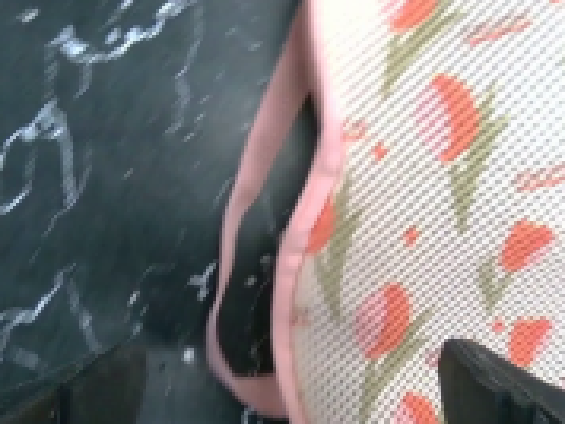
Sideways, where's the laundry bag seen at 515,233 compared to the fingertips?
8.0 cm right
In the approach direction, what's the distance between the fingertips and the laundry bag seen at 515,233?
5.7 cm
